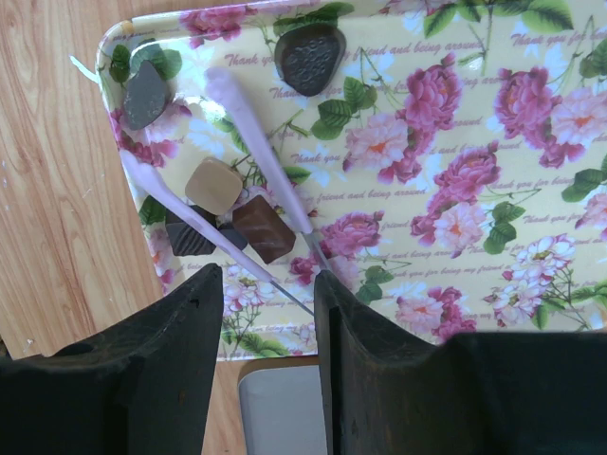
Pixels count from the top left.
[request] Was the camera aimed too far left to have the tan square centred?
[reply] No
[request] If you stood where the camera is, facing the same way, which way, right or left, would you turn your head to look straight at the tan square?
[reply] Left
